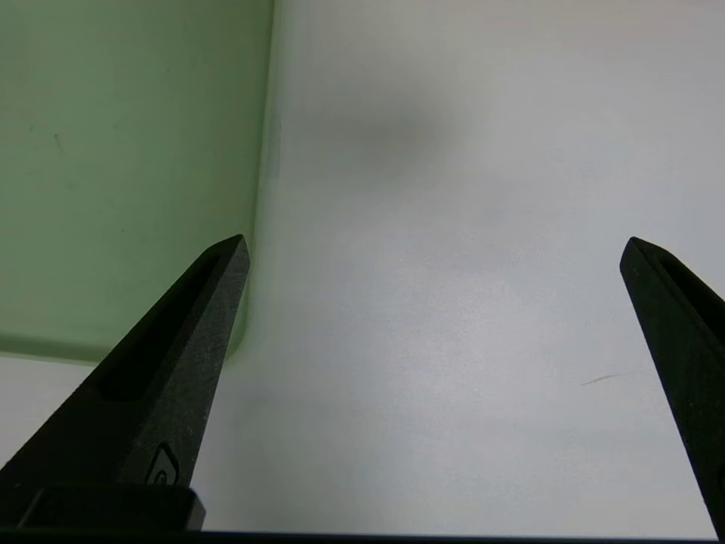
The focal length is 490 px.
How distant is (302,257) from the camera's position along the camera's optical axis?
0.881 feet

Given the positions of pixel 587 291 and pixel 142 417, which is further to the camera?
pixel 587 291

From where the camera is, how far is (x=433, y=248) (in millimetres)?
266

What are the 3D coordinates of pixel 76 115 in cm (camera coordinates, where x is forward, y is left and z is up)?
(25.8, 14.6, 8.0)

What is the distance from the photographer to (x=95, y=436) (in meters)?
0.066

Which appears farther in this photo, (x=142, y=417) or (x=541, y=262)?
(x=541, y=262)

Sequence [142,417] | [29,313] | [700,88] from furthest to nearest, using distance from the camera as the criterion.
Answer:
[29,313], [700,88], [142,417]

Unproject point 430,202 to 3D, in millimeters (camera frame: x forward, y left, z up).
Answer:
(262, -37, 37)

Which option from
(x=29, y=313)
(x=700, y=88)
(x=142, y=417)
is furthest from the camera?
(x=29, y=313)

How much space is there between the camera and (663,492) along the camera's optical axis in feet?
0.933

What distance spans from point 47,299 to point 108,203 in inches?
2.49

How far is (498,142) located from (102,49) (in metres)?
0.208

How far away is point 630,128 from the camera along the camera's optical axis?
254 mm

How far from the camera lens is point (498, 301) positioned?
27.0cm

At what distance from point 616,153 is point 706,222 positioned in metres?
0.066

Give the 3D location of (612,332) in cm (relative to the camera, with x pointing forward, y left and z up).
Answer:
(27.1, -14.3, -3.4)

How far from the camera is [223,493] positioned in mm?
291

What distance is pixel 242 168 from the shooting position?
0.261 meters

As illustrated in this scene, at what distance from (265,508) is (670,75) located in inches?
13.07

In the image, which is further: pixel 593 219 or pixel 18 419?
pixel 18 419

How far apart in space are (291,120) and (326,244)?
67 mm

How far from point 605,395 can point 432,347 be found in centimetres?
10.6

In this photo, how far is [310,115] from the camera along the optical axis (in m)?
0.257
